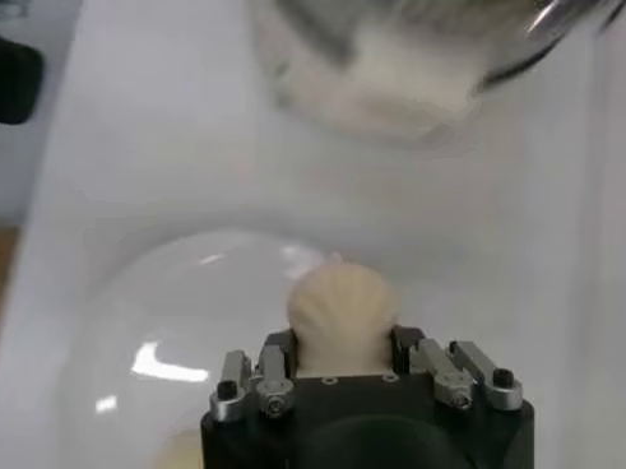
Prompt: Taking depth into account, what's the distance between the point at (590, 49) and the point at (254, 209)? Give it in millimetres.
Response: The direct distance between the point at (590, 49) and the point at (254, 209) works out to 453 millimetres.

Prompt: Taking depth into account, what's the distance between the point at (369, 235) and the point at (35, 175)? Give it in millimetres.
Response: The direct distance between the point at (369, 235) and the point at (35, 175) works out to 779 millimetres.

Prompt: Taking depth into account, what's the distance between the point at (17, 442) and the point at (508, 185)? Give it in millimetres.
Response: The direct distance between the point at (17, 442) and the point at (508, 185) works out to 555 millimetres.

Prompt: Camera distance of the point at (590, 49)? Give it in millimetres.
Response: In this image, the depth of the point at (590, 49) is roughly 505 millimetres.

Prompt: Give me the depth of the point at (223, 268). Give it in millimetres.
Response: From where the picture was taken, the point at (223, 268) is about 414 millimetres away.

